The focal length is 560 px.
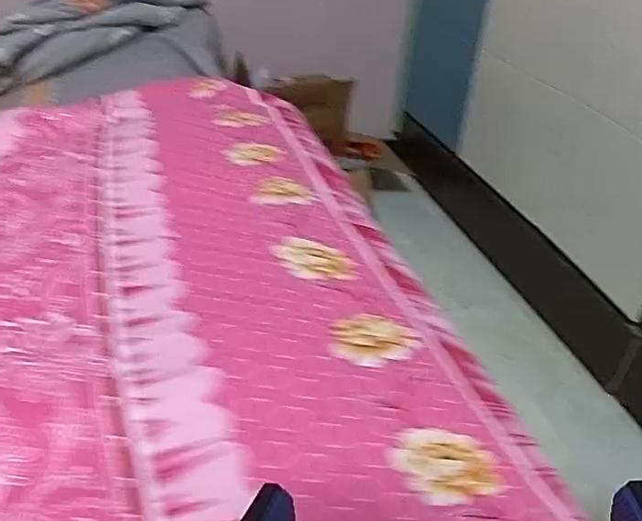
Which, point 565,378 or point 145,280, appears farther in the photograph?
point 565,378

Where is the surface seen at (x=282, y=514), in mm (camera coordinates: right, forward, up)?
(-10, 108, -52)

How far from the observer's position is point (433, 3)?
149.5 centimetres

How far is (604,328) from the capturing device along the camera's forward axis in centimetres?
101.6

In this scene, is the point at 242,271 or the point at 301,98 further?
the point at 301,98

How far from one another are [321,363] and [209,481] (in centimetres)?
9.1

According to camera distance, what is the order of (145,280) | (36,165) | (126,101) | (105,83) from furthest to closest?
(105,83)
(126,101)
(36,165)
(145,280)

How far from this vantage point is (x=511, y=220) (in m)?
1.288

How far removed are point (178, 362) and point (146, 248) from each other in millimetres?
119

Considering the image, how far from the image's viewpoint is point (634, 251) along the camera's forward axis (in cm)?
91.1

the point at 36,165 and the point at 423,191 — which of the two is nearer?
the point at 36,165

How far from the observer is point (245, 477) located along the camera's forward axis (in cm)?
23.1

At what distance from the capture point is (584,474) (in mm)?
874

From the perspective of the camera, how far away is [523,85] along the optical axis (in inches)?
45.81

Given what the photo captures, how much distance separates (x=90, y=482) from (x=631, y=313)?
3.250 ft

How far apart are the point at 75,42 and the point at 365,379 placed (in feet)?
3.236

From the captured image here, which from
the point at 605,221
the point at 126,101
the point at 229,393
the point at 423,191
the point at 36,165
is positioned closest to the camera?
the point at 229,393

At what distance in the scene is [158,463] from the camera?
23.7 centimetres

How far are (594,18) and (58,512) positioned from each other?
1.104 meters

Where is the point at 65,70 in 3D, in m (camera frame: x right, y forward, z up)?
(-0.504, 0.954, 0.371)

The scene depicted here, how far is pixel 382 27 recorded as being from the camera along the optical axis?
1.612 meters

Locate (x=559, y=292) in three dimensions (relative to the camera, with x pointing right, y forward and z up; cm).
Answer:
(51.9, 114.1, -6.3)

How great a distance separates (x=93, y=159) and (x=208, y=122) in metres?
0.136
